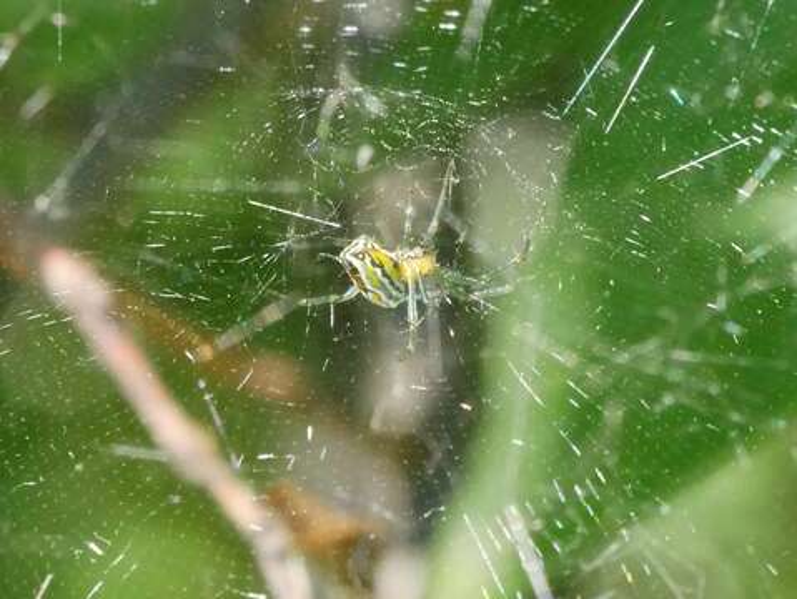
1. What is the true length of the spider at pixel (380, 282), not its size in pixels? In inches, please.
It's about 0.9 inches long.
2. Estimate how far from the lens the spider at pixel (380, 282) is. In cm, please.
The camera is 9.3 centimetres from the spider at pixel (380, 282).
